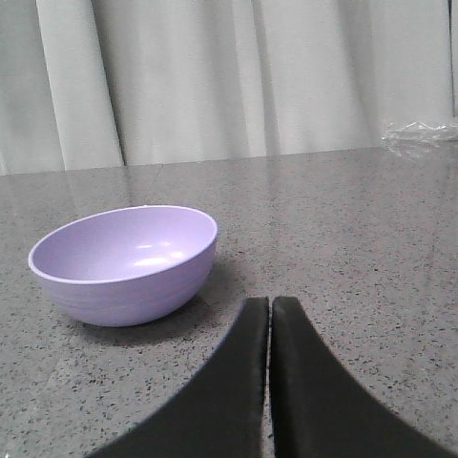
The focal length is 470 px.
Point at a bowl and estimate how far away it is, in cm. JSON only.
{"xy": [124, 266], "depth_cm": 39.6}
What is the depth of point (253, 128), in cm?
78.8
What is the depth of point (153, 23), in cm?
73.7
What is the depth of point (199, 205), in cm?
58.4
